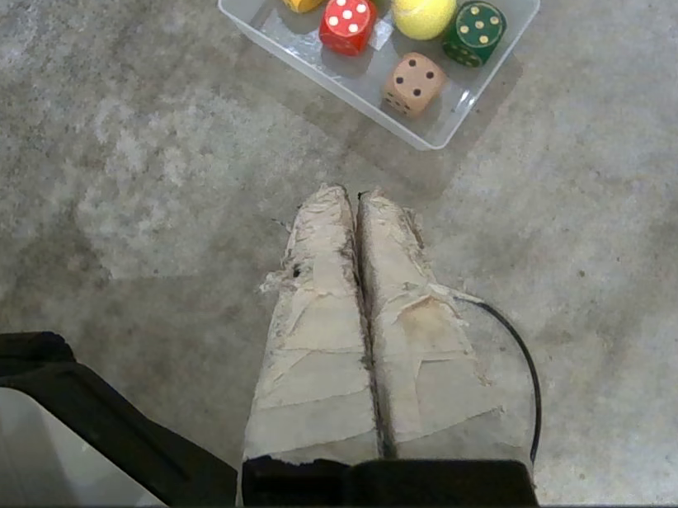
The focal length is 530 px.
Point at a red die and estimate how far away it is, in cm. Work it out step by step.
Location: (347, 23)
Opposite edges: (323, 15), (371, 31)
Apparent size = √((371 − 323)² + (31 − 15)²) = 51 px
True size ≈ 5.0 cm
Depth = focal length × true size ÷ apparent size = 530 × 5.0 ÷ 51 = 52.0 cm
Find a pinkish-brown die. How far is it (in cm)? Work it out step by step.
Location: (413, 85)
Opposite edges: (393, 108), (432, 61)
Apparent size = √((432 − 393)² + (108 − 61)²) = 61 px
True size ≈ 5.9 cm
Depth = focal length × true size ÷ apparent size = 530 × 5.9 ÷ 61 = 51.3 cm
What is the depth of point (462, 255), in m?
0.57
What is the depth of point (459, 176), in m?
0.57
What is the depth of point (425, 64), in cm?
52.1
